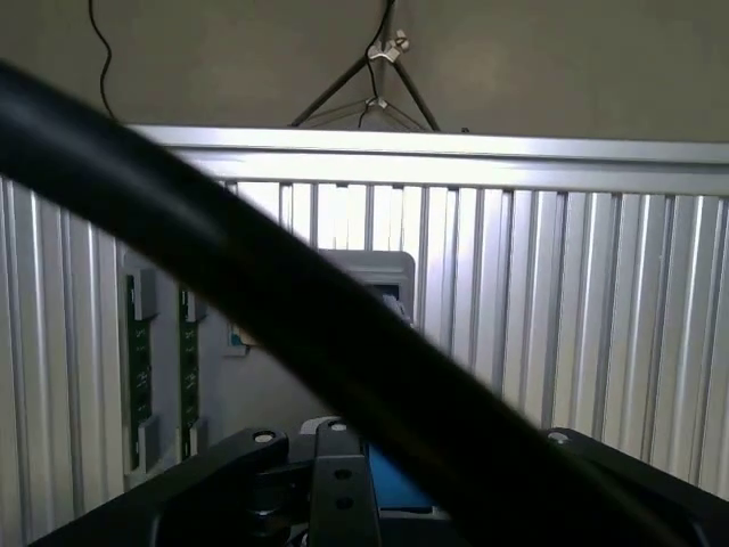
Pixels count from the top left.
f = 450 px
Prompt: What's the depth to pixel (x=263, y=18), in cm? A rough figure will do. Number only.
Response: 113

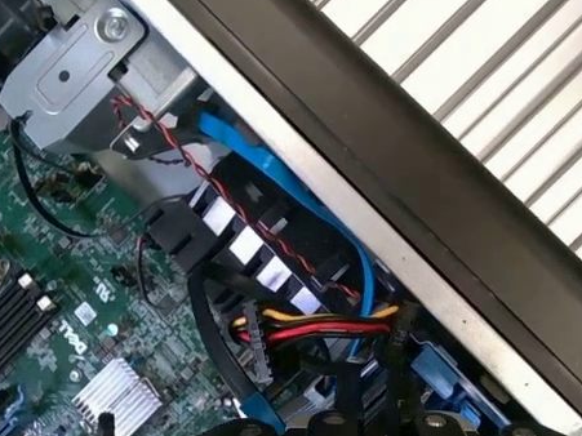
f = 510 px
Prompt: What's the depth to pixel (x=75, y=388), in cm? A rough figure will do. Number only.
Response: 35

